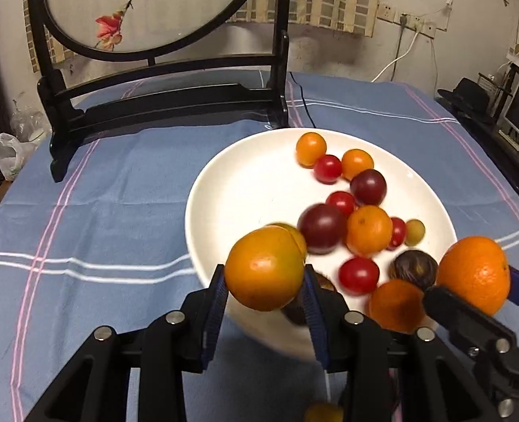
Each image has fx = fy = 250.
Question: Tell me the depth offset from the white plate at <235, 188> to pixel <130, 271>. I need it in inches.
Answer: -1.9

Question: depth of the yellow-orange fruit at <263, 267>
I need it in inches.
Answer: 3.8

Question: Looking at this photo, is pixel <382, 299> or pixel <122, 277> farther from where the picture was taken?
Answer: pixel <122, 277>

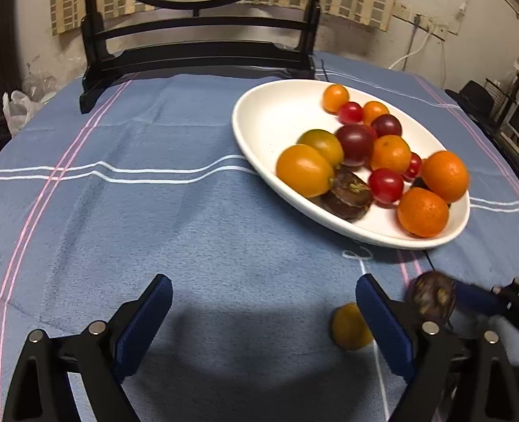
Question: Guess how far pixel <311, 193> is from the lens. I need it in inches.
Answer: 6.2

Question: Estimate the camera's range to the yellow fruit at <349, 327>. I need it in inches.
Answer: 4.6

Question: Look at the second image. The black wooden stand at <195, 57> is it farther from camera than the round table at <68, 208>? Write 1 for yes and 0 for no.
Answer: 1

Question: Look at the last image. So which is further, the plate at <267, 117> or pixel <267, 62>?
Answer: pixel <267, 62>

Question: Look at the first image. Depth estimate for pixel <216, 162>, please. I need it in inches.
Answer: 9.1

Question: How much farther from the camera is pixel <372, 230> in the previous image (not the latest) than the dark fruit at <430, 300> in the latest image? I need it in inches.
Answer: 2.1

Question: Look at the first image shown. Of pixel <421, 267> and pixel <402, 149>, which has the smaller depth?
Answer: pixel <421, 267>

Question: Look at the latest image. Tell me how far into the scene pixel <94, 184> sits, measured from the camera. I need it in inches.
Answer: 7.1

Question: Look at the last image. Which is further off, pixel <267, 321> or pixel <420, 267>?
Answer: pixel <420, 267>

